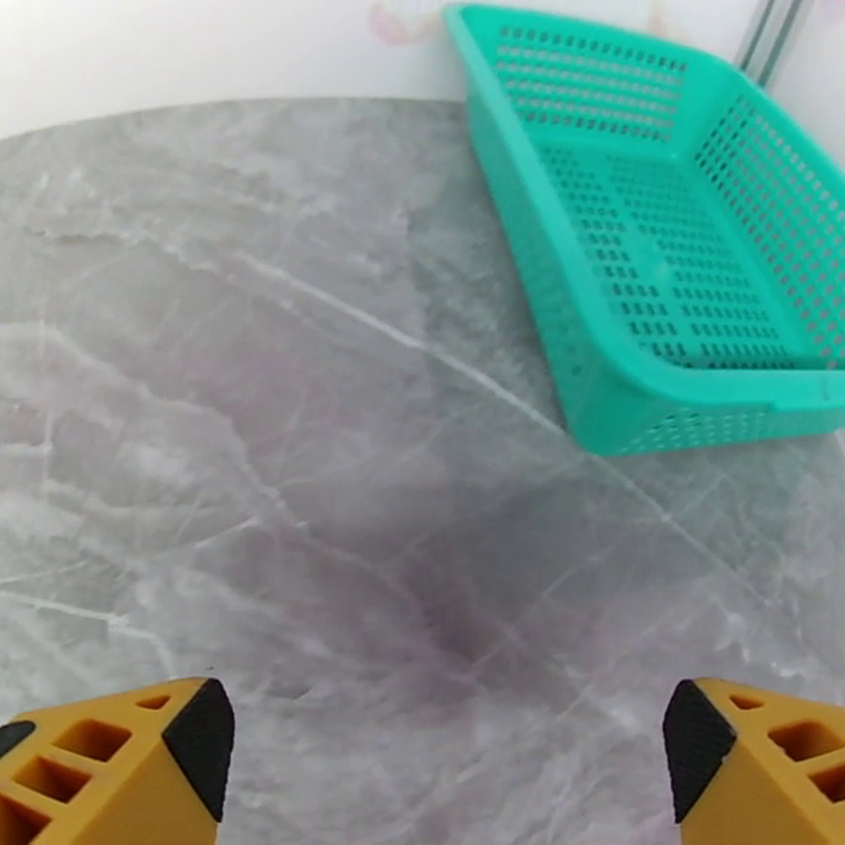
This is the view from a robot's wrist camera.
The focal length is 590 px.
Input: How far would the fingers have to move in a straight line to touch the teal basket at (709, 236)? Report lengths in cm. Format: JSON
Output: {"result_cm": 40.8}
